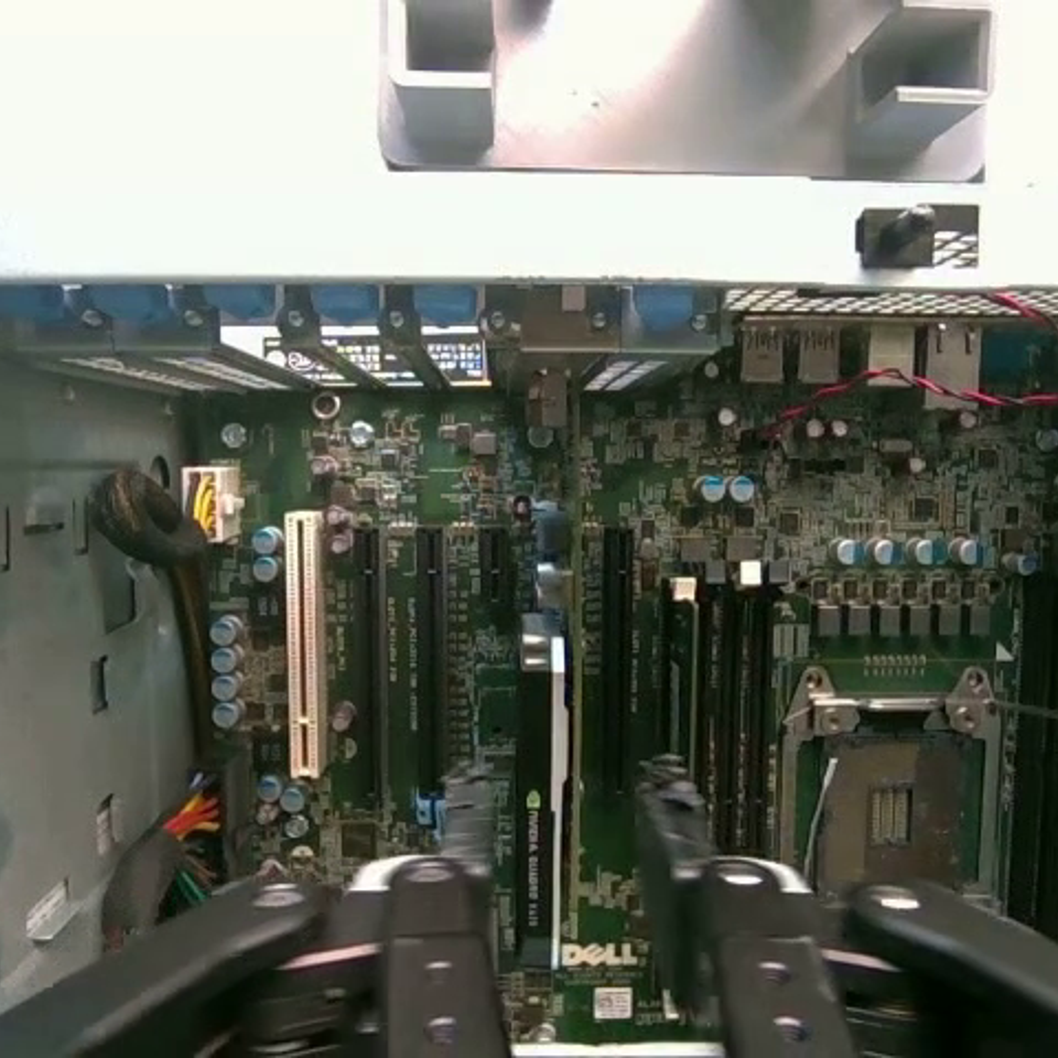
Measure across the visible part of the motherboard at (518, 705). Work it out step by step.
Physical size ≈ 26.9 cm
Edge pixels: (238, 746), (1023, 633)
Size in the image = √((1023 − 238)² + (746 − 633)²) = 793 px
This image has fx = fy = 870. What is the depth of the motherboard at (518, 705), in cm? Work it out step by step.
Depth = focal length × physical size ÷ size in the image = 870 × 26.9 ÷ 793 = 29.5 cm
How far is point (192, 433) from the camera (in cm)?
28.3
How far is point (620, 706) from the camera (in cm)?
29.2
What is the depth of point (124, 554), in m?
0.227
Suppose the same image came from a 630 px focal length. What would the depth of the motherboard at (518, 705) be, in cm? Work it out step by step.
Depth = focal length × physical size ÷ size in the image = 630 × 26.9 ÷ 793 = 21.4 cm
